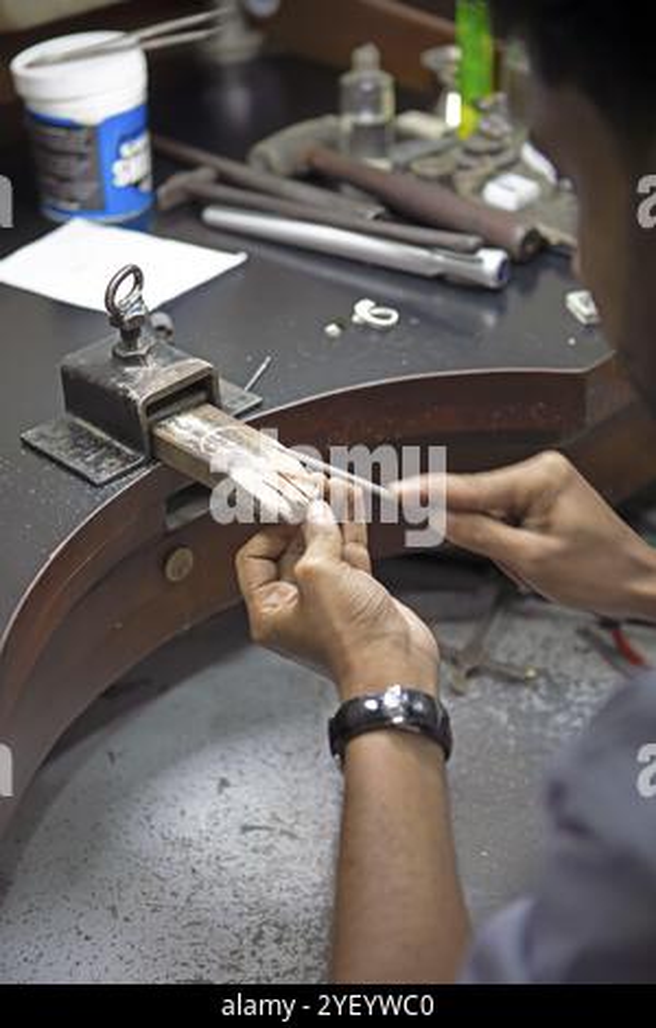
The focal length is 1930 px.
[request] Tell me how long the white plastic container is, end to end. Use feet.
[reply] My estimate is 0.4 feet.
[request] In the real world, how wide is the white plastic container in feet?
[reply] The white plastic container: about 0.3 feet.
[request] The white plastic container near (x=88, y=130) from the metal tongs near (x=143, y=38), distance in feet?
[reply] They're about 0.4 feet apart.
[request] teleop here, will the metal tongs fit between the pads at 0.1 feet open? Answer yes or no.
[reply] yes
